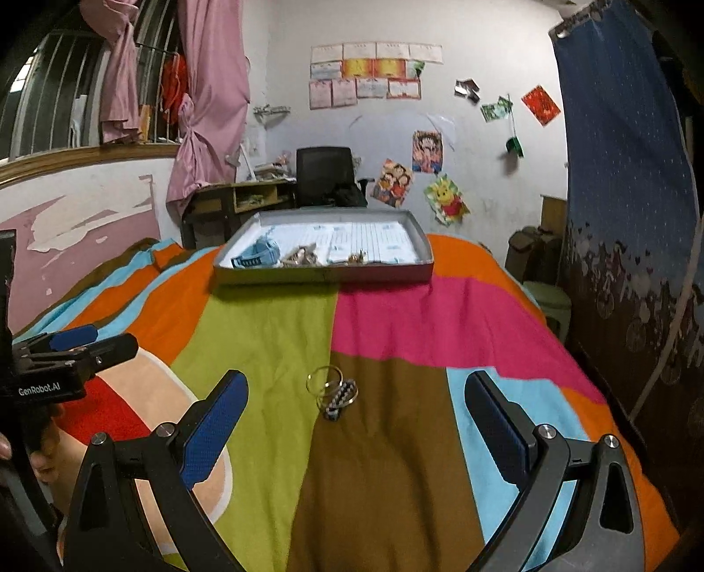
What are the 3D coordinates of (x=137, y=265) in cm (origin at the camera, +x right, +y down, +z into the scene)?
(-88.1, -12.7, 83.0)

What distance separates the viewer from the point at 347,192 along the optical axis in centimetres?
172.4

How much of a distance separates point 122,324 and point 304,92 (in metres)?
2.360

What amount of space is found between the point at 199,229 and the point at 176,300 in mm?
1113

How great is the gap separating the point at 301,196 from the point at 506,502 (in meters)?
2.024

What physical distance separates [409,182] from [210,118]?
1.615m

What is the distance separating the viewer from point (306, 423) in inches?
9.95

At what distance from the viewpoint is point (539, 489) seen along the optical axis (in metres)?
0.042

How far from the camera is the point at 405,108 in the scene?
1.815 meters

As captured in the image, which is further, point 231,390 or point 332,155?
point 332,155

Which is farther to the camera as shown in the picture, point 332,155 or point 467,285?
point 332,155

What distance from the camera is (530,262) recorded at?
1136 mm

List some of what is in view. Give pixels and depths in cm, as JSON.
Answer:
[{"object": "striped bedspread", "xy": [387, 440], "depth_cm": 22.1}, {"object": "shallow tray", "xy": [323, 275], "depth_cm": 38.9}]

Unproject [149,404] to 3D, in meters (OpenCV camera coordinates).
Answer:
(-0.244, 0.128, 0.235)

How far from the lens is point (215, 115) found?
1282 millimetres

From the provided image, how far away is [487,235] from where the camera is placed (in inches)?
83.73

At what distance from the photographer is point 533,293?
95.4cm

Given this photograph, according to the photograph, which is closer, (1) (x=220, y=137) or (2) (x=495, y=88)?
(1) (x=220, y=137)
